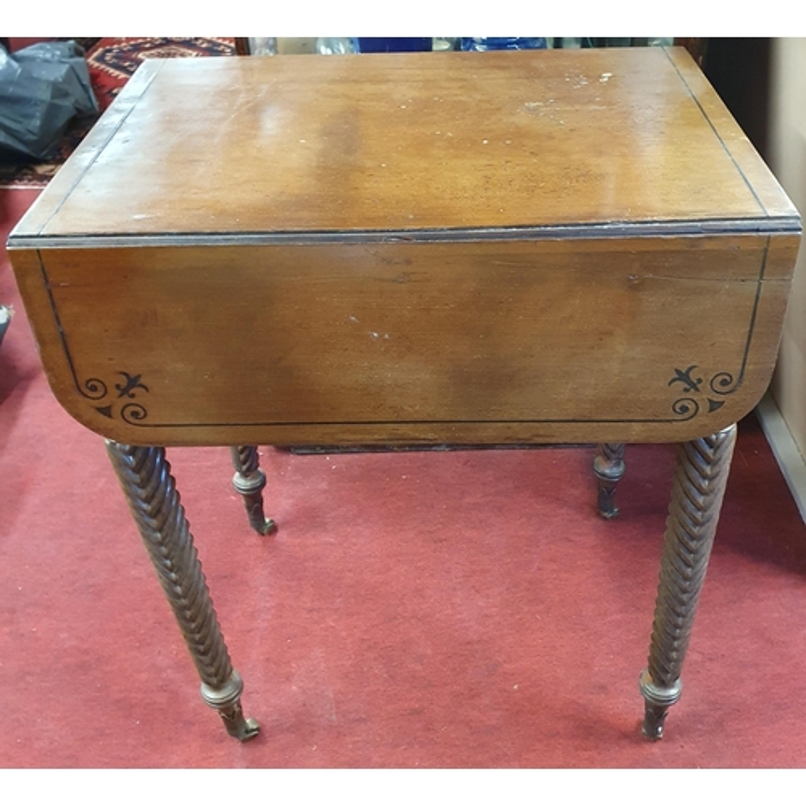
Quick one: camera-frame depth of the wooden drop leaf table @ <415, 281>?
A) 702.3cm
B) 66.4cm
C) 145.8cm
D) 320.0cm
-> C)
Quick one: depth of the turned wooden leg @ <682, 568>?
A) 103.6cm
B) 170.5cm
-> B)
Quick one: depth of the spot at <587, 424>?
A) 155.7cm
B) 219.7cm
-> A)
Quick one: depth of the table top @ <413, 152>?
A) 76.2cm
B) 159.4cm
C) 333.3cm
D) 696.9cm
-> B)
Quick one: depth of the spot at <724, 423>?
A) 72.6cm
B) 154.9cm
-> B)
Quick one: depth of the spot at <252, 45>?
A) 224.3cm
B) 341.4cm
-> A)
